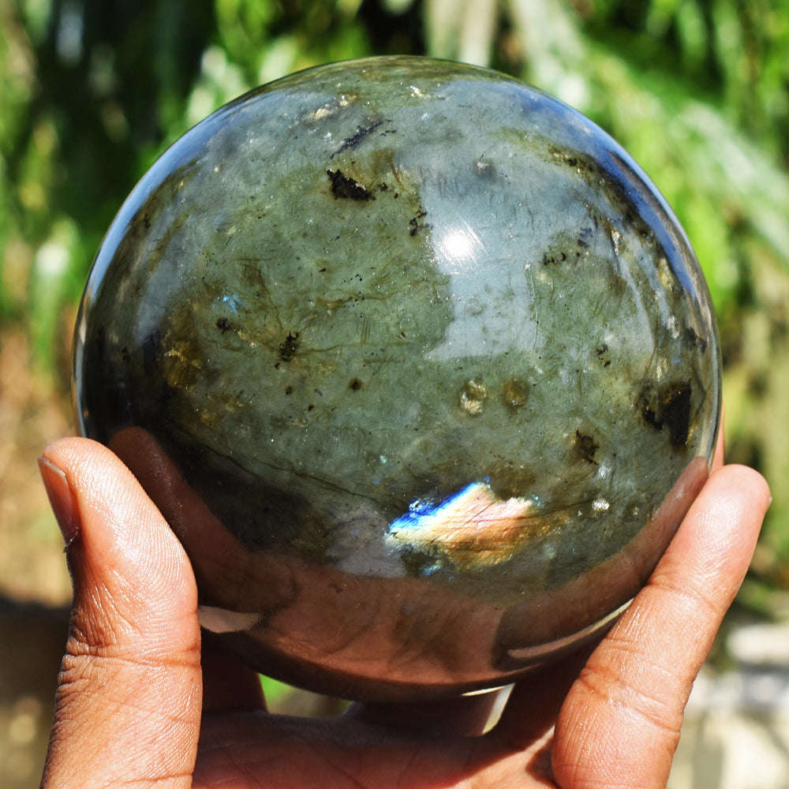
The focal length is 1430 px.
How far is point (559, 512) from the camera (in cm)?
21.6
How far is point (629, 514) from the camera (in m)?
0.224
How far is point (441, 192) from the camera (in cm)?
21.5
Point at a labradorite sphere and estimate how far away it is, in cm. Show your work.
Position in the image: (401, 375)
Edge pixels: (222, 110), (581, 640)
Span in pixels = sqrt((581 - 222)**2 + (640 - 110)**2) = 640 px
True span ~ 9.7 cm
Depth = focal length * true span / span in pixels = 1430 * 9.7 / 640 = 21.7 cm
